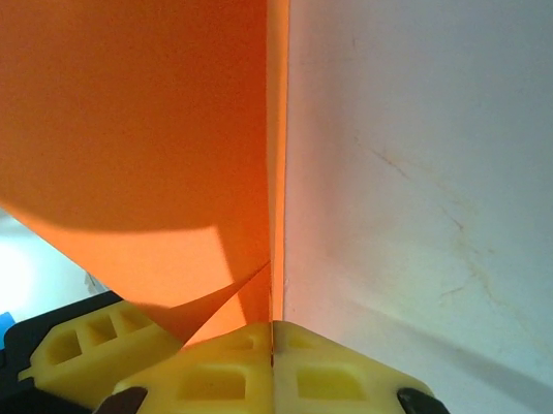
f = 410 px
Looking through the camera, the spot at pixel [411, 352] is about 0.10 m away.
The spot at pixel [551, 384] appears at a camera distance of 0.07 m.
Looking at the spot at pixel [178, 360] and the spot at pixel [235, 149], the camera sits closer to the spot at pixel [178, 360].
